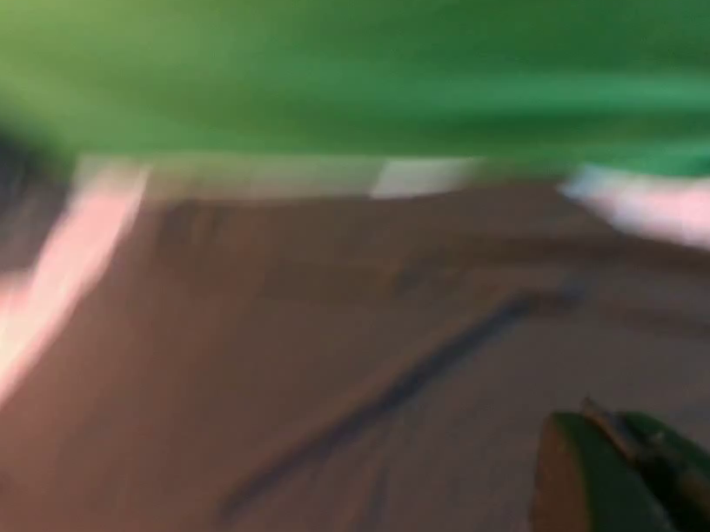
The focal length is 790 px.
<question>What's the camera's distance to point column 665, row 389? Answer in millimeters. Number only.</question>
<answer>523</answer>
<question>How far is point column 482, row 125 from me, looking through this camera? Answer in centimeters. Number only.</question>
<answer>70.3</answer>
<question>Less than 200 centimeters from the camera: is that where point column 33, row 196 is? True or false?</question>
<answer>true</answer>
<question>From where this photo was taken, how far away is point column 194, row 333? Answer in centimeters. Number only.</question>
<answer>65.8</answer>
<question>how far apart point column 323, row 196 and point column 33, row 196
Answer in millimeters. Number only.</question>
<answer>357</answer>
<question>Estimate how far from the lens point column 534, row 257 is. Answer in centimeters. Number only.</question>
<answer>62.5</answer>
